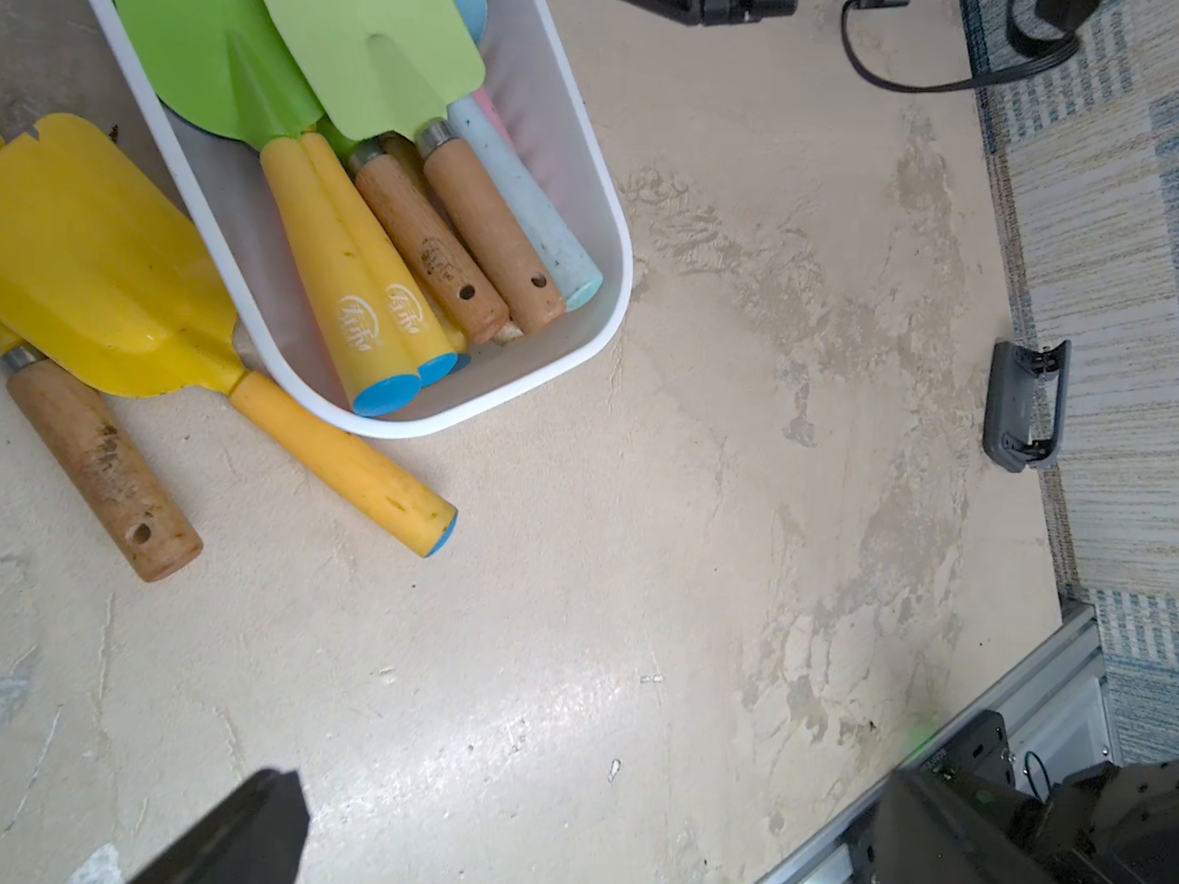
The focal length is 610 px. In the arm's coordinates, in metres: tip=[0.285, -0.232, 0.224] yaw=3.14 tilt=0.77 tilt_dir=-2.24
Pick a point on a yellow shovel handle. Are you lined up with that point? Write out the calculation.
Yellow shovel handle: at (354, 469)
Where the gripper would land, going straight down: (353, 624)
Offset right in the image ~ -0.006 m
Offset up in the image ~ 0.062 m
Image right, in the arm's axes = (cos(yaw), sin(yaw)) = (cos(3.14), sin(3.14)) = (-1.000, 0.002)
Image up, in the arm's axes = (-sin(yaw), cos(yaw)) = (-0.002, -1.000)
Move = offset right * image right + offset up * image up = -0.006 * (-1.000, 0.002) + 0.062 * (-0.002, -1.000) = (0.006, -0.062) m
New position = tip + move = (0.285, -0.232) + (0.006, -0.062) = (0.291, -0.294) m
Distance to move = sqrt(0.006**2 + (-0.062)**2) = 0.062 m
Lined up (within 0.02 m)? 0.062 >= 0.02, so no
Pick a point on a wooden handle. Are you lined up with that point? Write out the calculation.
Wooden handle: at (71, 417)
Where the gripper would land, going straight down: (353, 624)
Offset right in the image ~ -0.098 m
Offset up in the image ~ 0.075 m
Image right, in the arm's axes = (cos(yaw), sin(yaw)) = (cos(3.14), sin(3.14)) = (-1.000, 0.002)
Image up, in the arm's axes = (-sin(yaw), cos(yaw)) = (-0.002, -1.000)
Move = offset right * image right + offset up * image up = -0.098 * (-1.000, 0.002) + 0.075 * (-0.002, -1.000) = (0.098, -0.075) m
New position = tip + move = (0.285, -0.232) + (0.098, -0.075) = (0.383, -0.307) m
Distance to move = sqrt(0.098**2 + (-0.075)**2) = 0.123 m
Lined up (within 0.02 m)? 0.123 >= 0.02, so no
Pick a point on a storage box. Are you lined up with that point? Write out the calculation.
Storage box: at (571, 150)
Where the gripper would land, going straight down: (353, 624)
Offset right in the image ~ 0.075 m
Offset up in the image ~ 0.199 m
Image right, in the arm's axes = (cos(yaw), sin(yaw)) = (cos(3.14), sin(3.14)) = (-1.000, 0.002)
Image up, in the arm's axes = (-sin(yaw), cos(yaw)) = (-0.002, -1.000)
Move = offset right * image right + offset up * image up = 0.075 * (-1.000, 0.002) + 0.199 * (-0.002, -1.000) = (-0.075, -0.199) m
New position = tip + move = (0.285, -0.232) + (-0.075, -0.199) = (0.210, -0.431) m
Distance to move = sqrt((-0.075)**2 + (-0.199)**2) = 0.213 m
Lined up (within 0.02 m)? 0.213 >= 0.02, so no
